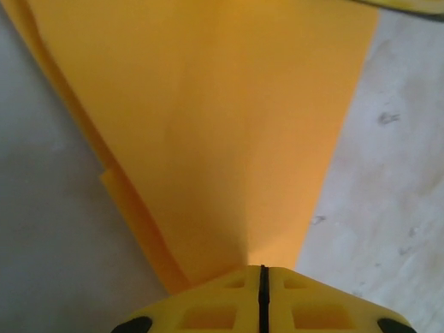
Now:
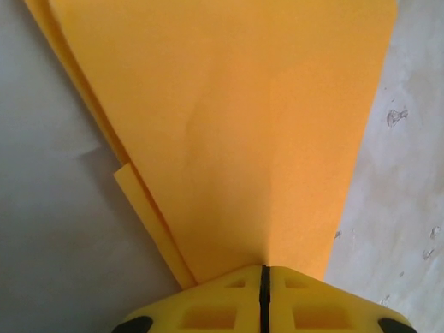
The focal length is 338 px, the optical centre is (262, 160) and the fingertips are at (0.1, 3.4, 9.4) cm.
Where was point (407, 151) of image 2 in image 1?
[395, 152]
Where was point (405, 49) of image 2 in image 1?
[403, 57]
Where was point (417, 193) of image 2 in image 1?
[400, 193]
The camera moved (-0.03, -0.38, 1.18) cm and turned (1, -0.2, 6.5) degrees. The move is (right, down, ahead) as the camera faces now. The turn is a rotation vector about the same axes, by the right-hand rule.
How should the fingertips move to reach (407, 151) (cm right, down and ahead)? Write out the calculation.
Match in image 1: (395, 152)
Lens distortion: small
Corrected for the turn = (395, 152) rotated by (-1, 0.2, -6.5) degrees = (395, 143)
Shift in x = 395 − 407 = -12 px
Pixels from centre = 395 − 262 = 133 px
Depth = (focal length × move right − pixels from centre × move ahead) ÷ shift = (338 × (-0.03) − 133 × 1.18) ÷ (-12) = (-10.14 − 156.94) ÷ (-12) = -167.08 ÷ (-12) = 13.9 cm
Right of the camera = (x − centre x) × depth ÷ focal length = (407 − 262) × 13.9 ÷ 338 = 6.0 cm
Down from the camera = (y − centre y) × depth ÷ focal length = (151 − 160) × 13.9 ÷ 338 = -0.4 cm
Offset = (right, down, depth) − fingertips = (6.0, -0.4, 13.9) − (0.1, 3.4, 9.4) = (5.9, -3.8, 4.5) cm
Between the fingers? no
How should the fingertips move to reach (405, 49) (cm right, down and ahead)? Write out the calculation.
Match in image 1: (403, 57)
Lens distortion: small
Corrected for the turn = (403, 57) rotated by (-1, 0.2, -6.5) degrees = (391, 48)
Shift in x = 391 − 405 = -14 px
Pixels from centre = 391 − 262 = 129 px
Depth = (focal length × move right − pixels from centre × move ahead) ÷ shift = (338 × (-0.03) − 129 × 1.18) ÷ (-14) = (-10.14 − 152.22) ÷ (-14) = -162.36 ÷ (-14) = 11.6 cm
Right of the camera = (x − centre x) × depth ÷ focal length = (405 − 262) × 11.6 ÷ 338 = 4.9 cm
Down from the camera = (y − centre y) × depth ÷ focal length = (49 − 160) × 11.6 ÷ 338 = -3.8 cm
Offset = (right, down, depth) − fingertips = (4.9, -3.8, 11.6) − (0.1, 3.4, 9.4) = (4.8, -7.2, 2.2) cm
Between the fingers? no
